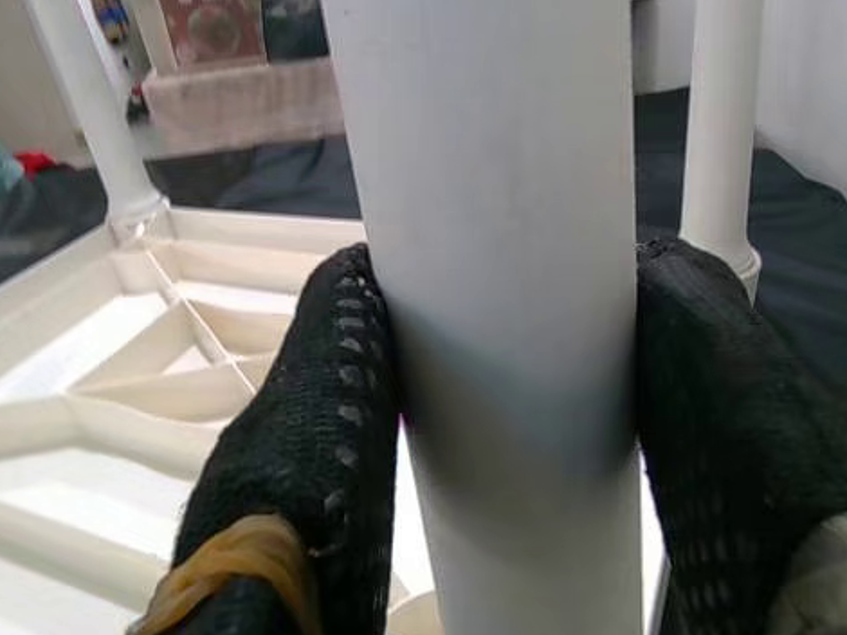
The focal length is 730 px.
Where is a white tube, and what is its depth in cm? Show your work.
Pixel: (94, 107)
Edge pixels: (38, 34), (82, 17)
Size in pixels = sqrt((82 - 38)^2 + (34 - 17)^2) = 47 px
Actual size: about 3.3 cm
Depth = focal length * actual size / size in pixels = 730 * 3.3 / 47 = 51.3 cm
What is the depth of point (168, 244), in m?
0.581
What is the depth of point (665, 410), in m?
0.076
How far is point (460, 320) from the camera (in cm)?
7.7
